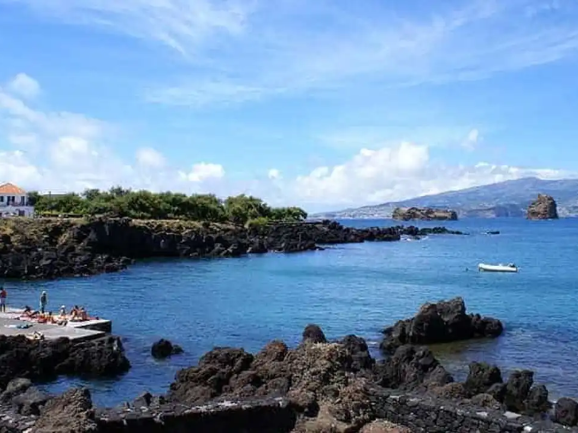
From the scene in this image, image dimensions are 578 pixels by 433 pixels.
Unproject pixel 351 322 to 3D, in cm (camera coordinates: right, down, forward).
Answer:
(434, 735, 4615)

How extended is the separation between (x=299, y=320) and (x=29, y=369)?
21934 millimetres

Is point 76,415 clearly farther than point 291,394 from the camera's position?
No

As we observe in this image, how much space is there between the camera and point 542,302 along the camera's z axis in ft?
188

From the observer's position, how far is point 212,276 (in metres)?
74.6

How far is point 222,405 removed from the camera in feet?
49.0

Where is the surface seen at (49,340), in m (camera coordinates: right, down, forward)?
(-11.03, 5.70, 30.41)

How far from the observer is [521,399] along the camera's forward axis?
2445 cm

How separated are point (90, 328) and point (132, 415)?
2296 centimetres

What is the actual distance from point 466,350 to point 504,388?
1258 centimetres

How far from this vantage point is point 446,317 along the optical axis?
133ft

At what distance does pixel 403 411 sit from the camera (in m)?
15.1

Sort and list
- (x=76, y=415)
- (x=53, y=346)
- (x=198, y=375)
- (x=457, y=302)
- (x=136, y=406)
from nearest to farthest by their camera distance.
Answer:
(x=76, y=415) < (x=136, y=406) < (x=198, y=375) < (x=53, y=346) < (x=457, y=302)

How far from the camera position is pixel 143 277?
71.4m

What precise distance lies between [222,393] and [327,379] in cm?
726

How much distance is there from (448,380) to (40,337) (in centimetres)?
1874

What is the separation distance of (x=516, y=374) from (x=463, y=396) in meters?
4.97

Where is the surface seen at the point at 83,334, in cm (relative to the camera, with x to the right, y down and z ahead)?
(-1019, 589, 3285)

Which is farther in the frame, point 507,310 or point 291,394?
point 507,310

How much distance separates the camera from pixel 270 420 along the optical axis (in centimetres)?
1510

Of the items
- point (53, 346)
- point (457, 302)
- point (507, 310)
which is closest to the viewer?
point (53, 346)

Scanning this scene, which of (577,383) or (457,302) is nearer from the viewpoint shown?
(577,383)

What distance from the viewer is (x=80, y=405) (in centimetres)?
1297
